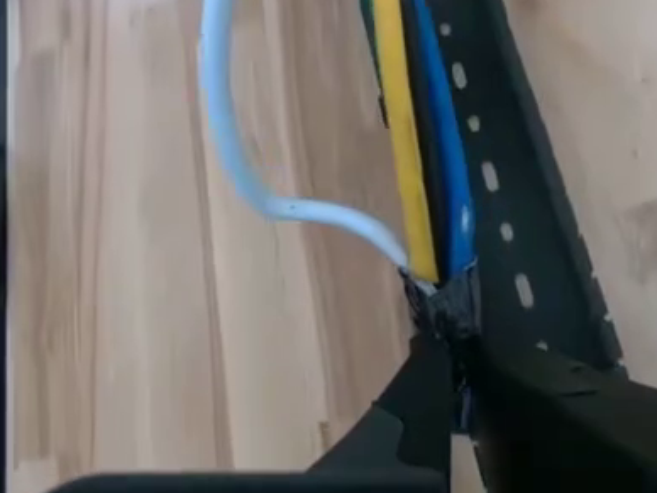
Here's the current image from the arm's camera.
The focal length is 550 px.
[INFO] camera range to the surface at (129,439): 0.279 m
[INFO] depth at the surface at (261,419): 0.250 m
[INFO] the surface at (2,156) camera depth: 0.363 m
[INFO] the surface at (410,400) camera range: 0.073 m
